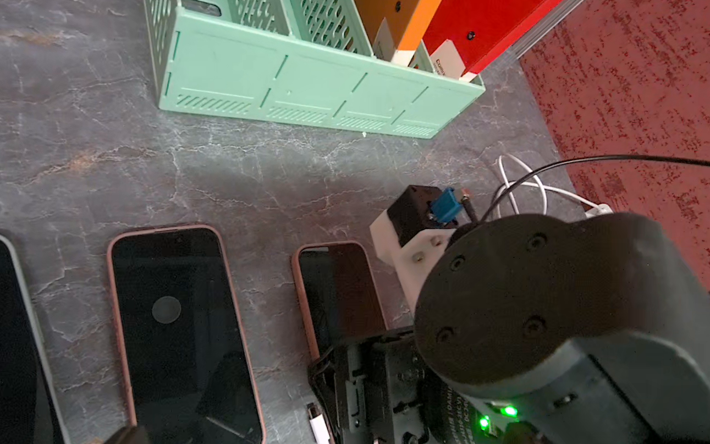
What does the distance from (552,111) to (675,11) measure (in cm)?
21.3

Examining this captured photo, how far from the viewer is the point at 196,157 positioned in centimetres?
29.2

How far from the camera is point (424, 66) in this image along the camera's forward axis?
38.6cm

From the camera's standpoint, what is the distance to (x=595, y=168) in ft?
2.369

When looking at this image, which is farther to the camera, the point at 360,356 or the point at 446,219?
the point at 446,219

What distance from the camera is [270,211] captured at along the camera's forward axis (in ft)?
1.022

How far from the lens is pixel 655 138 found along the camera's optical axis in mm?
652

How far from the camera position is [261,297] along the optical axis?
0.277m

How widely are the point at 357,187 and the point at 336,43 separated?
0.435ft

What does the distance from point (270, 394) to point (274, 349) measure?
0.094ft

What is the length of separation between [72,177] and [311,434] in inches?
9.18

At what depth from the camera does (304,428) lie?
257 millimetres

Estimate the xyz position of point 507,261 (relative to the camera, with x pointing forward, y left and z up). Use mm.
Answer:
(121, -47, -12)

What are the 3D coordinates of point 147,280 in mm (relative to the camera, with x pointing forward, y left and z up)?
(227, 134, -35)

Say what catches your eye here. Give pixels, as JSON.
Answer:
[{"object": "loose cable connector", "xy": [319, 429]}]

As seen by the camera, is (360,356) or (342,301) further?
(342,301)

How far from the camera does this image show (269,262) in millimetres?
293

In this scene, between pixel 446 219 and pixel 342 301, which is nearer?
pixel 446 219
